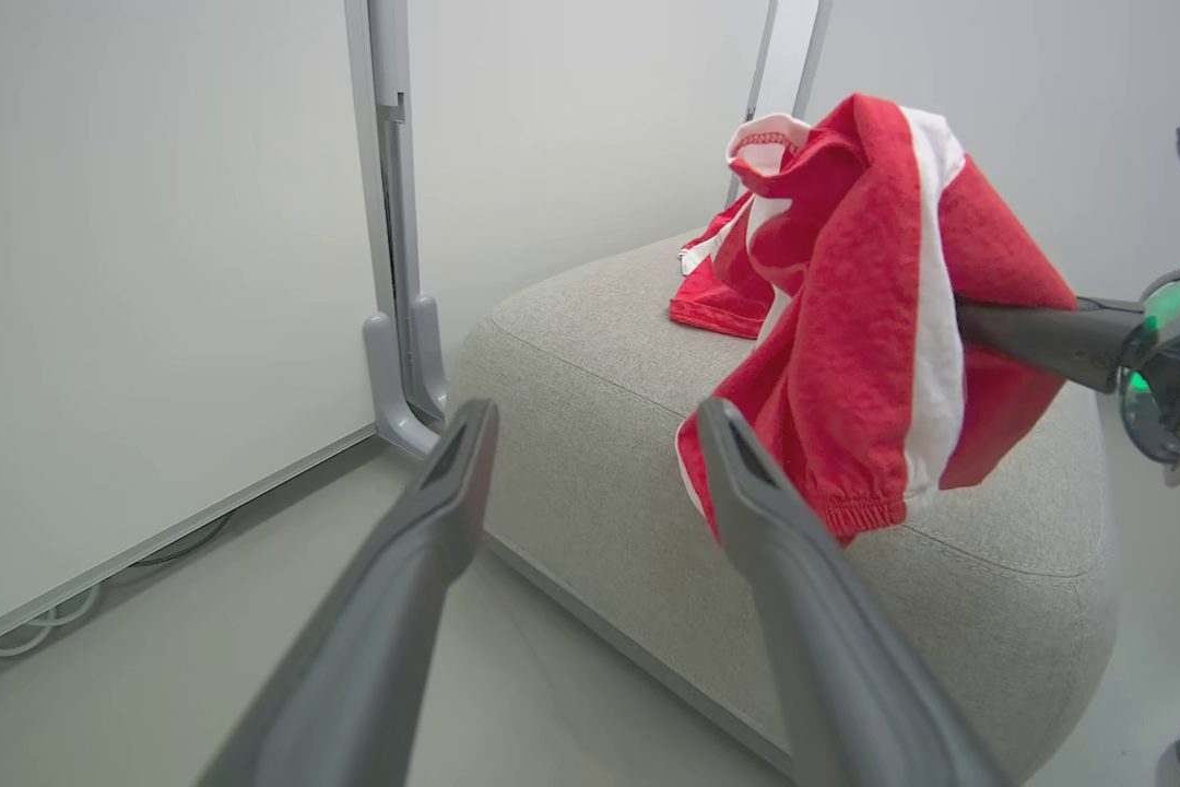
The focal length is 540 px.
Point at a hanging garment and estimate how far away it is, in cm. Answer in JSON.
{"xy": [868, 307], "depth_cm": 16.8}
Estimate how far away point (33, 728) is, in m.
0.449
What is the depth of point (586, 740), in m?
0.501
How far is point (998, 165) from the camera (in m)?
1.078
